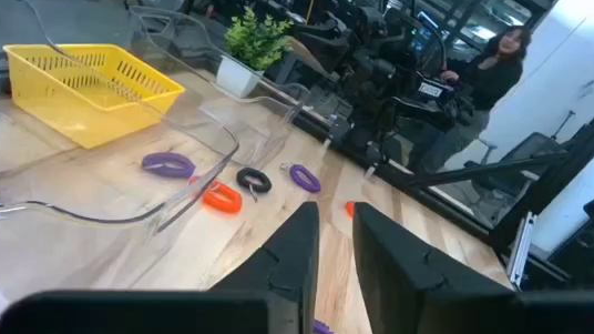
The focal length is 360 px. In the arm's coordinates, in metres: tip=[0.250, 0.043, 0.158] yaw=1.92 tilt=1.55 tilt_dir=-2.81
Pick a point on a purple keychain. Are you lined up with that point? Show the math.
Purple keychain: pixel (159, 161)
Spot straight below the gripper: below the image
Gap right in the image ≈ -0.115 m
Gap up in the image ≈ 0.287 m
Image right, in the arm's axes = (cos(yaw), sin(yaw)) = (cos(1.92), sin(1.92)) = (-0.342, 0.940)
Image up, in the arm's axes = (-sin(yaw), cos(yaw)) = (-0.940, -0.342)
Move = gap right × image right + gap up × image up = -0.115 × (-0.342, 0.940) + 0.287 × (-0.940, -0.342) = (-0.230, -0.206) m
Goal = tip + move = (0.250, 0.043) + (-0.230, -0.206) = (0.020, -0.163) m
Length of the move = √((-0.230)² + (-0.206)²) = 0.309 m
Lined up (within 0.02 m)? 0.309 ≥ 0.02, so no
